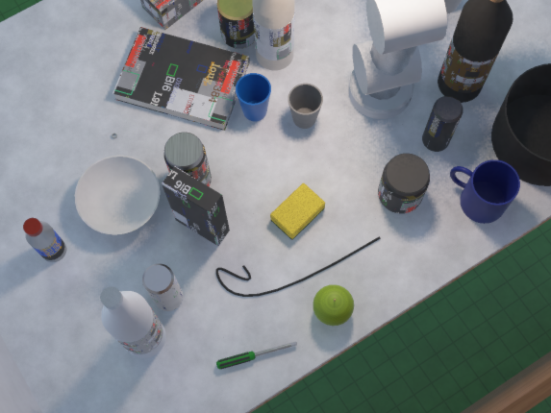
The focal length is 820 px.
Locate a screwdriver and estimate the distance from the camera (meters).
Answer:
(248, 356), 1.432 meters

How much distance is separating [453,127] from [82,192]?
689 millimetres

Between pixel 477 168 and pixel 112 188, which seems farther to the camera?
pixel 112 188

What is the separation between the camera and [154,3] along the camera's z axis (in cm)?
162.2

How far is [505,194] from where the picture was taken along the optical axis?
153.1cm

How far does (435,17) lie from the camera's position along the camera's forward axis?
1290 millimetres

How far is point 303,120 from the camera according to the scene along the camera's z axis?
1553mm

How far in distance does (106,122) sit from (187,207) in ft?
1.054

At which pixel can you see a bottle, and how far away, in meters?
(476, 43), 1.417 meters

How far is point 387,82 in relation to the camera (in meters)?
1.493

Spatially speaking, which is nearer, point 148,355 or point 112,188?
point 148,355

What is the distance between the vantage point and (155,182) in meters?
1.527

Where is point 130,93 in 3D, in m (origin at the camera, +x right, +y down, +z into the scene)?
(-0.280, -0.218, 1.600)

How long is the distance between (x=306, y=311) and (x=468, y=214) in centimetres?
35.2

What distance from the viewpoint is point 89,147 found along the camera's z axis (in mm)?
1591

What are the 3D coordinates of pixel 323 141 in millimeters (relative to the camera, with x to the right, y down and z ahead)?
(93, -125, 1589)

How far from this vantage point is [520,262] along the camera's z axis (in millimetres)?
2361

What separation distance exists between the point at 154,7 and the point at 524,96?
0.745 metres

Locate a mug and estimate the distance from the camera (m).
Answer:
[490,187], 1.548 m
